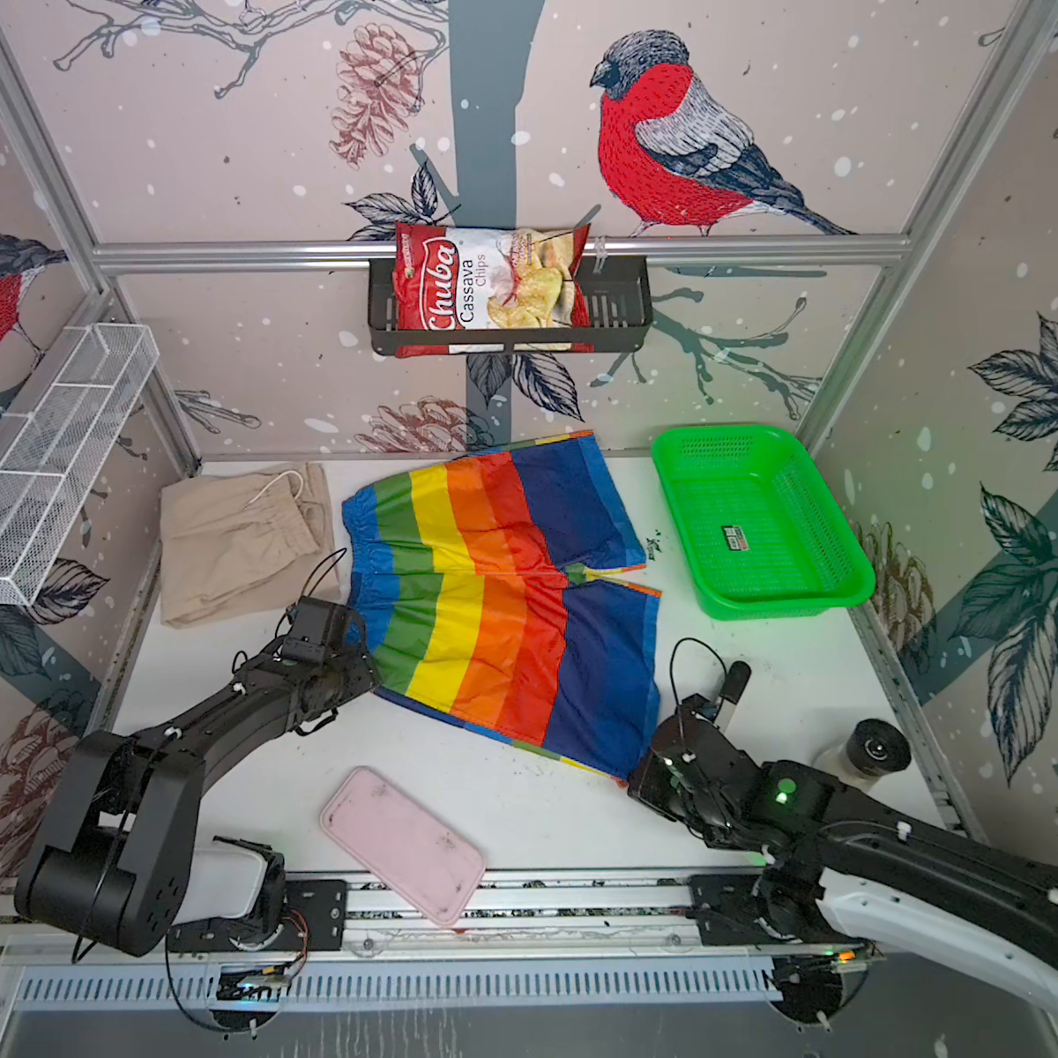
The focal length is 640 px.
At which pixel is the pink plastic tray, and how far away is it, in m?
(398, 842), 0.776 m
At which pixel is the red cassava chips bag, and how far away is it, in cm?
(447, 277), 90.5 cm
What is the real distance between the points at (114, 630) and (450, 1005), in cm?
73.6
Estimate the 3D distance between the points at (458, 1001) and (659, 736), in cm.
36.1
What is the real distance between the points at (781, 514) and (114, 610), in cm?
115.0
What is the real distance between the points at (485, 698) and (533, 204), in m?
0.724
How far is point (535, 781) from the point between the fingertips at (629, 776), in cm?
12.4
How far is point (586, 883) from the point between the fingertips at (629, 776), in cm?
14.0
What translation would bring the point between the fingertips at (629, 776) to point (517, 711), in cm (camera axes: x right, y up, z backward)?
-14.2, 6.6, -5.9
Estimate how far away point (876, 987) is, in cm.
69.8
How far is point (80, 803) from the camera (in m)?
0.441
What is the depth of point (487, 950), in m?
0.724
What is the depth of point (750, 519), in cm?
114.0
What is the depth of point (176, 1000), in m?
0.688
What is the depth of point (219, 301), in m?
1.049
